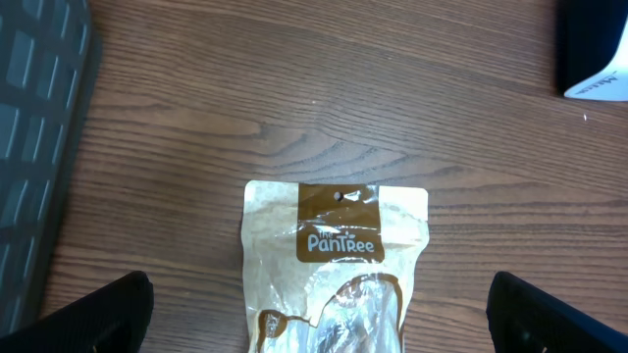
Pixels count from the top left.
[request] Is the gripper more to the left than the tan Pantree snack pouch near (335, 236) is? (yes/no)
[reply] yes
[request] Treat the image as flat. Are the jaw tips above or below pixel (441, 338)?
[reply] above
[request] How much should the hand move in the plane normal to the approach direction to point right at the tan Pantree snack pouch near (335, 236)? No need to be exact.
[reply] 16 millimetres right, then 81 millimetres down
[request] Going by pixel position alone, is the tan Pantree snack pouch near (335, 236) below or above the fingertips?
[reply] above
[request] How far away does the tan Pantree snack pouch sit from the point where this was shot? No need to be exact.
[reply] about 252 millimetres
